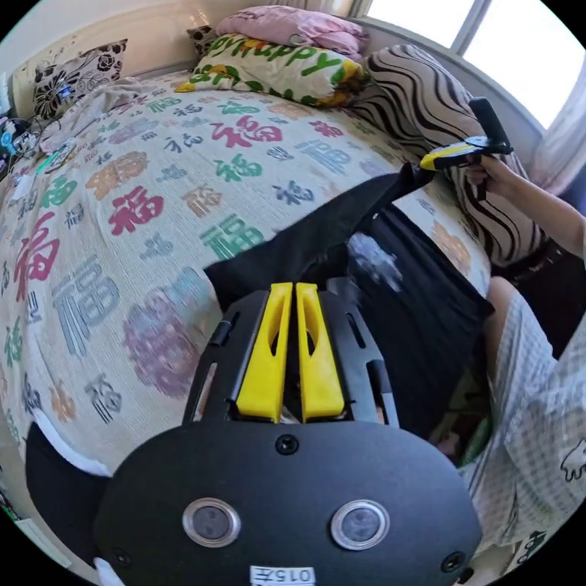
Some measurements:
shallower of the spot at column 305, row 441 and the spot at column 219, row 250	the spot at column 305, row 441
shallower of the spot at column 165, row 337 and the spot at column 425, row 114	the spot at column 165, row 337
shallower of the spot at column 319, row 453 and the spot at column 197, row 314	the spot at column 319, row 453
estimated 3D distance, the spot at column 165, row 337 to the spot at column 319, row 453	338 millimetres
line length the spot at column 219, row 250 to the spot at column 425, row 114	957 millimetres
viewer distance to the spot at column 186, row 273	356 millimetres
